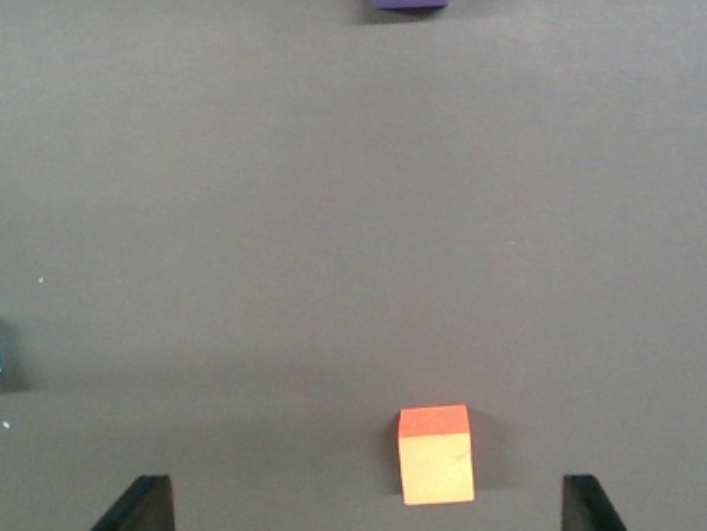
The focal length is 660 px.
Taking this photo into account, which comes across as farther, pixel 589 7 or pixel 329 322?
pixel 329 322

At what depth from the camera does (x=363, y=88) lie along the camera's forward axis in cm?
56.3

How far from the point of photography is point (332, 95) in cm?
56.7

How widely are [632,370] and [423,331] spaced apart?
192 mm

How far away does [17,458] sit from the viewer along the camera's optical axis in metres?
0.664

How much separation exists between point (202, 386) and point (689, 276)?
1.482ft

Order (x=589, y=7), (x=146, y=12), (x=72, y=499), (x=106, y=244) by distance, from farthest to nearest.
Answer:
(x=72, y=499), (x=106, y=244), (x=146, y=12), (x=589, y=7)

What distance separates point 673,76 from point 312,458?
46.7cm

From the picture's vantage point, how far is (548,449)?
604mm

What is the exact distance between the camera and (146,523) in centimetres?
14.0

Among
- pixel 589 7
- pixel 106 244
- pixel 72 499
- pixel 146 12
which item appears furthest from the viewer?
pixel 72 499

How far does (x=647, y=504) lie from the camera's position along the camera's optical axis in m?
0.604

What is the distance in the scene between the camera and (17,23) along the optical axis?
1.918 feet

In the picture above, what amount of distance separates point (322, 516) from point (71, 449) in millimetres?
251

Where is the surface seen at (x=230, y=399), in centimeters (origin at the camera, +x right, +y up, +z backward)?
(-11.4, -12.6, -62.9)

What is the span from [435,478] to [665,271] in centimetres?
26.9

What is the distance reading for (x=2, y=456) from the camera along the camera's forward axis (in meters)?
0.665

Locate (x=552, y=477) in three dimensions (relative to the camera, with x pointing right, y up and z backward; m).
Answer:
(0.187, -0.199, -0.609)

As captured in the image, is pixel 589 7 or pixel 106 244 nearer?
pixel 589 7

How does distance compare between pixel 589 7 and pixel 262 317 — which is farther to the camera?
pixel 262 317

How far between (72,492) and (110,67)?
1.332 feet

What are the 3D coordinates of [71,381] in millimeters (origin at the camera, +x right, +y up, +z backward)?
(-266, -109, -643)

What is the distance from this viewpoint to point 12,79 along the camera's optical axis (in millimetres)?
595
